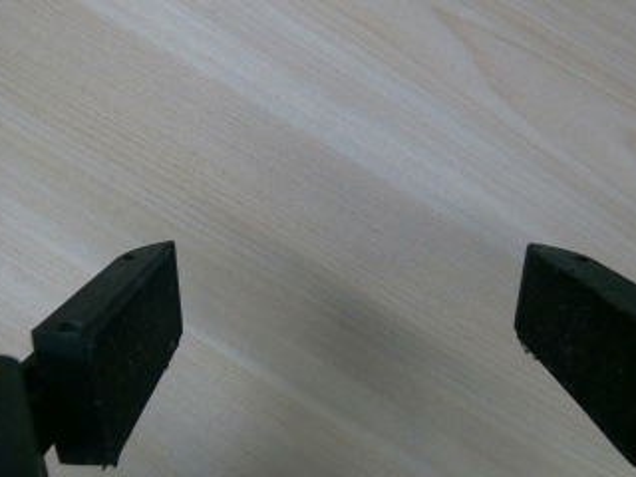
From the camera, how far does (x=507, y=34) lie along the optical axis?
16.7 cm

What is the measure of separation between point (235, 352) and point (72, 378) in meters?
0.085

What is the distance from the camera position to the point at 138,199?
14.9 centimetres

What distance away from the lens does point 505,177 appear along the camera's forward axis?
160 mm

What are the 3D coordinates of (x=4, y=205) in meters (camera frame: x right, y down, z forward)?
(-0.107, -0.011, 0.145)

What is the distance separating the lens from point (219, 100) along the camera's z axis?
15.5cm

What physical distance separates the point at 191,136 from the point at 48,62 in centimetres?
5.8

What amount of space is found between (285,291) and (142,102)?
0.085 m

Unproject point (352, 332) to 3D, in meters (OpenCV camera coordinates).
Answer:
(0.012, 0.033, 0.149)

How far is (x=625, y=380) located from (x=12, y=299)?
0.168 m

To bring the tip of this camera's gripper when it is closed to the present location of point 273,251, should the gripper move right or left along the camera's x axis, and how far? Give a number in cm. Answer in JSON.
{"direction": "left", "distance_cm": 2.3}

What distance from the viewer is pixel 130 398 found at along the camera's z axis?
0.241 ft

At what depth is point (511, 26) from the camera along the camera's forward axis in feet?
0.551

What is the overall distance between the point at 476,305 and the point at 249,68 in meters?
0.118

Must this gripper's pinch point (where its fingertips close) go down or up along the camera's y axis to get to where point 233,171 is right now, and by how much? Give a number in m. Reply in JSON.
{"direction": "up", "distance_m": 0.032}

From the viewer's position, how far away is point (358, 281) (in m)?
0.151

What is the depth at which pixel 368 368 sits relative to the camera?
14.8cm

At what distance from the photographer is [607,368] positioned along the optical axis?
74 mm

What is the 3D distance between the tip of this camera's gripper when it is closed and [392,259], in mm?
45

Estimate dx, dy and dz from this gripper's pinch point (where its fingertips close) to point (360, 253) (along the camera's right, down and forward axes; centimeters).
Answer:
(0.8, -0.3, 4.0)

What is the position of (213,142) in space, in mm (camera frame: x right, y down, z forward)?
(-37, -34, 153)

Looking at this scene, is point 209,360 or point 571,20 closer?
point 209,360

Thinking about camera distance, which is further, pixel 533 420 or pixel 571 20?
pixel 571 20

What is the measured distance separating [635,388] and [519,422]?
0.305ft
